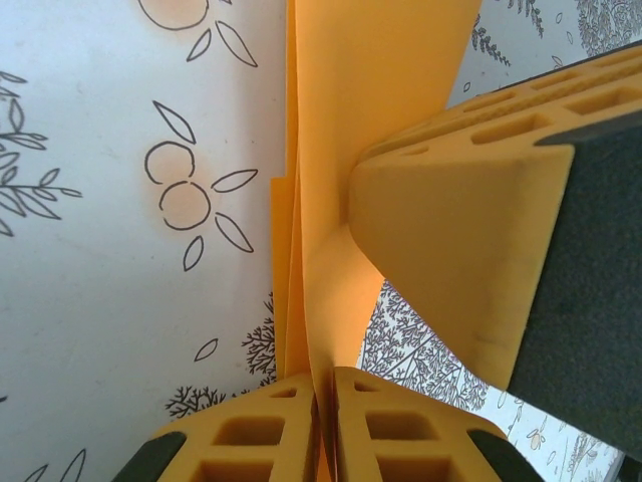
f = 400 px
[INFO] the paper located at <372, 90> vs point <72, 56> closest: point <72, 56>
[INFO] distance camera to point <83, 181>: 6.3 cm
[INFO] point <200, 257> depth from viewpoint: 7.6 cm
